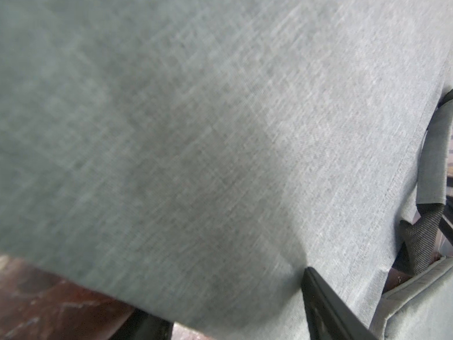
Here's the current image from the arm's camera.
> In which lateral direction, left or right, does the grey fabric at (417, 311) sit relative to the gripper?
Easy: right.
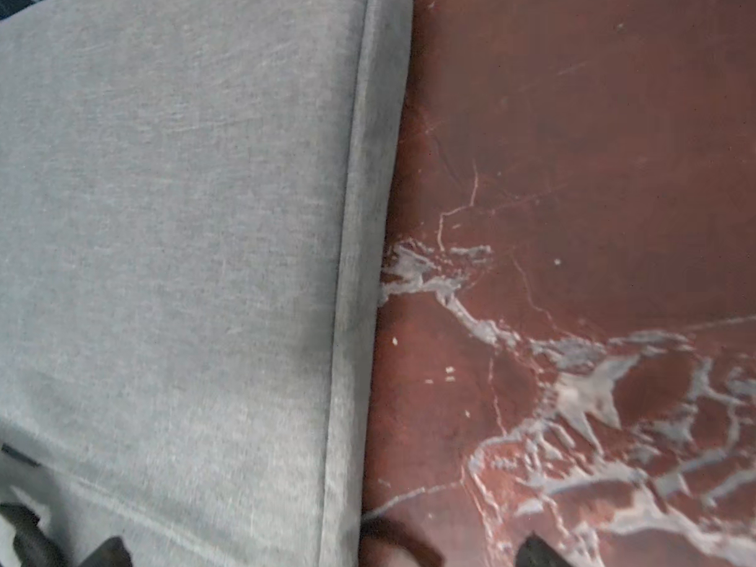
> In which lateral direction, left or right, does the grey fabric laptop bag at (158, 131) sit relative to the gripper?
Easy: left.
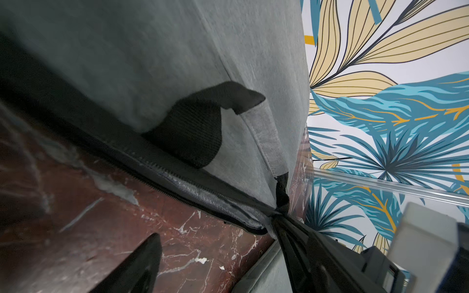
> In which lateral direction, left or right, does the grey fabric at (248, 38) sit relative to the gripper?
Easy: right.
